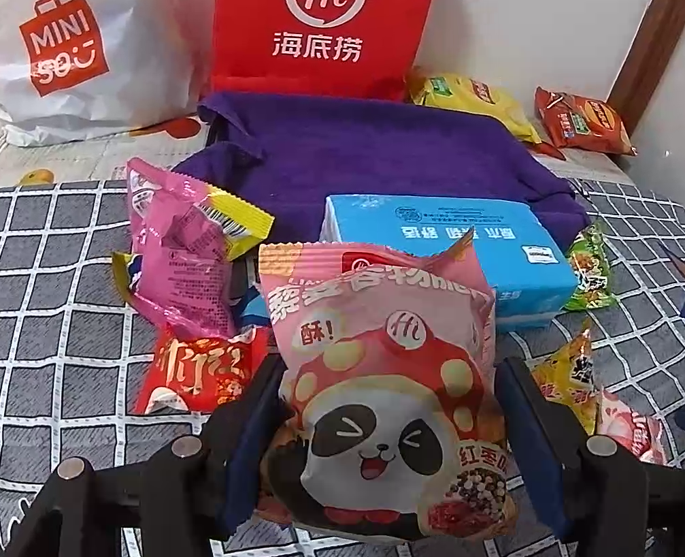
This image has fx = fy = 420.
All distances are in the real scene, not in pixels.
**Question:** How far is point column 118, row 406 from point column 58, row 391? No need to be exact.
**Answer:** 4cm

**Question:** How far is point column 573, row 349 from point column 617, row 331? No need to be exact.
**Answer:** 13cm

**Question:** How far is point column 349, row 287 from point column 397, row 4? No need to be exact.
**Answer:** 39cm

**Question:** Say the depth of point column 573, row 349. No need to be exact.
**Answer:** 20cm

**Question:** how much further is point column 195, row 199 than point column 118, row 406 from the cam
No need to be exact.
**Answer:** 4cm

**Question:** I want to know how far point column 349, row 287 is from the camera. No need to be exact.
**Answer:** 11cm

**Question:** Let me know the depth of point column 58, row 391. No need to be exact.
**Answer:** 19cm

